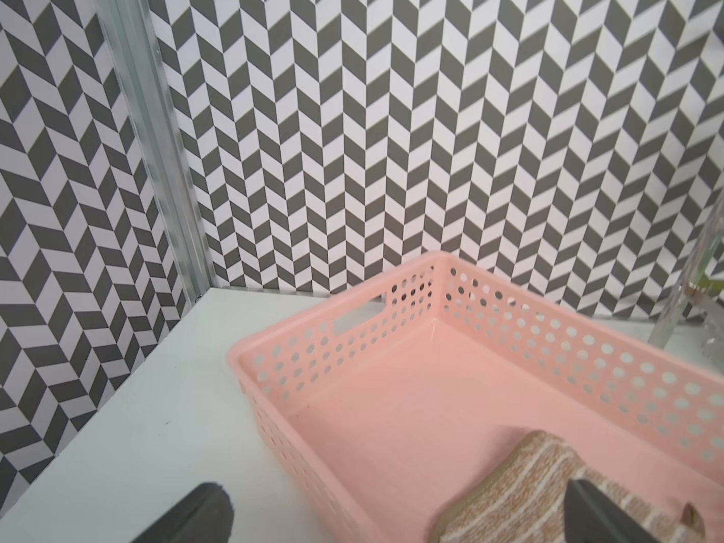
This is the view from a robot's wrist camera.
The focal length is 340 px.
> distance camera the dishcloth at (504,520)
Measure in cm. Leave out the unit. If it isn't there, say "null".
22.9
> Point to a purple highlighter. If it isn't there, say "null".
null
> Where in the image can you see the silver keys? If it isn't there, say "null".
null
